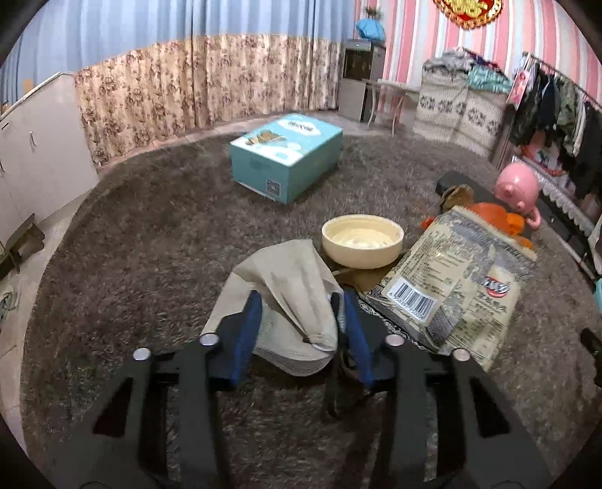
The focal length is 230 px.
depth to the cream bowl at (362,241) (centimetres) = 15.9
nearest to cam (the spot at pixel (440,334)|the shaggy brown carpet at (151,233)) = spot at pixel (440,334)
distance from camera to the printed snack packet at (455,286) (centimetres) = 12.1
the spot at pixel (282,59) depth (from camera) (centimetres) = 190.3
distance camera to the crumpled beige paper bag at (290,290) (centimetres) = 11.3
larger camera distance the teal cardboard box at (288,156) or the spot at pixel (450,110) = spot at pixel (450,110)
